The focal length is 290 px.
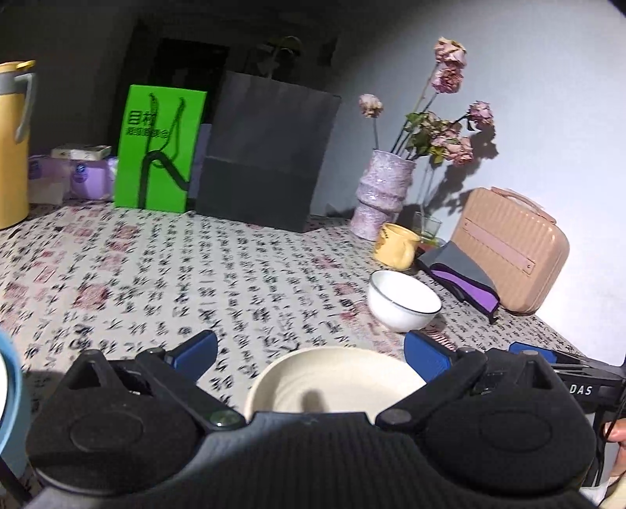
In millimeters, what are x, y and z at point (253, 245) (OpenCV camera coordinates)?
(-115, -29, 570)

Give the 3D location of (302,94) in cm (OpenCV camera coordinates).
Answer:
(-2.1, -36.5, 56.9)

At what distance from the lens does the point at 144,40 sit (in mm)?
2559

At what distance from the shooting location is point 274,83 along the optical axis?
0.553m

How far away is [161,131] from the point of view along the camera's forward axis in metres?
0.524

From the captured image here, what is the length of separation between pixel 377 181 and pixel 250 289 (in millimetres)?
485

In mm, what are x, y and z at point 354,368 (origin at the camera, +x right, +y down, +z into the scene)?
(45, 115, 296)

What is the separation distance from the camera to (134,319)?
0.290 m

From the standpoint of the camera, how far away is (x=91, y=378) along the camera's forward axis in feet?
0.252

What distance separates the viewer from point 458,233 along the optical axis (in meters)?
0.761

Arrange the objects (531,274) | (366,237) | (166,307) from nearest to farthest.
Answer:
(166,307) → (531,274) → (366,237)

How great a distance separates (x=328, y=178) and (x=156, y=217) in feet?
4.976

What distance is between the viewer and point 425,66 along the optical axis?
3.531ft

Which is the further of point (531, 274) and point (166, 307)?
point (531, 274)

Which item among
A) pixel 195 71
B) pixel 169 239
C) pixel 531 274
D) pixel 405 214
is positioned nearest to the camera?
pixel 169 239

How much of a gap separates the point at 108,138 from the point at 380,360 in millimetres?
3894

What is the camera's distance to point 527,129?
0.657 meters

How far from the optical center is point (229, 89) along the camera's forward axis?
53.9 centimetres

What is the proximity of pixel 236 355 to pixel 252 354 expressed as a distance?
18mm

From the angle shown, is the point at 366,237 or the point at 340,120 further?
the point at 340,120

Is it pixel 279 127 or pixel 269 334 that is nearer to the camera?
pixel 269 334

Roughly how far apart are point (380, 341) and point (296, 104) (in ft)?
1.664

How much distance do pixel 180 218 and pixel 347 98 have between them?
5.354 ft
